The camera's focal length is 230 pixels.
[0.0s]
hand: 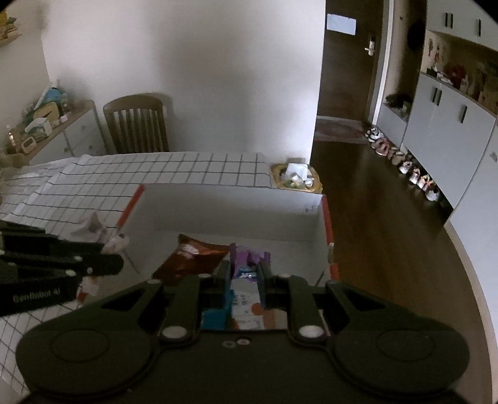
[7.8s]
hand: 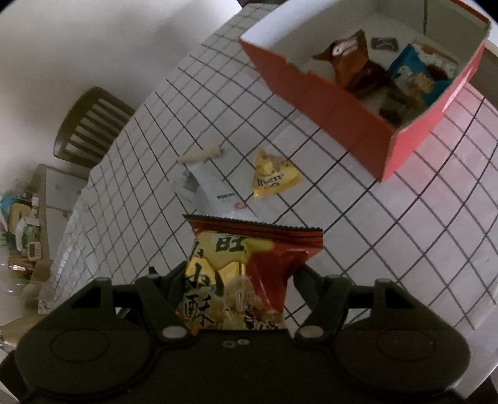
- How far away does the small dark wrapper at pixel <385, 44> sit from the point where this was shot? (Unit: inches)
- Along the camera's viewing axis, the small dark wrapper at pixel <385, 44> is 8.8 inches out.
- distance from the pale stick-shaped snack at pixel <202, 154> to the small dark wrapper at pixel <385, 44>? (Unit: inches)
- The 3D distance between the pale stick-shaped snack at pixel <202, 154> and the small dark wrapper at pixel <385, 44> comes to 13.0 inches.
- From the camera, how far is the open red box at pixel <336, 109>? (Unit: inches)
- The distance from the camera to the open red box at pixel <336, 109> comes out to 6.9 inches.
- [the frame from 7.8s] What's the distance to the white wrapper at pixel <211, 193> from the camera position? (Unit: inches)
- The camera is separated from the white wrapper at pixel <211, 193> by 10.6 inches.
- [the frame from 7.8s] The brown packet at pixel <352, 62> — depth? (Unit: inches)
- The brown packet at pixel <352, 62> appears at a camera distance of 7.9 inches.
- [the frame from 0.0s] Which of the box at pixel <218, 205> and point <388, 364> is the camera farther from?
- Between the box at pixel <218, 205> and point <388, 364>, the greater distance from the camera belongs to the box at pixel <218, 205>.
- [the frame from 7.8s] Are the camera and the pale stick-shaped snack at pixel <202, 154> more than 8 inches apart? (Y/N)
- Y.
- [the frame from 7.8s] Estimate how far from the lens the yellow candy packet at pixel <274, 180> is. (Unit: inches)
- Along the camera's viewing axis, the yellow candy packet at pixel <274, 180> is 9.9 inches out.
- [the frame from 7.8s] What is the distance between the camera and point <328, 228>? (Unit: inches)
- In camera coordinates, point <328, 228> has a depth of 9.3 inches.
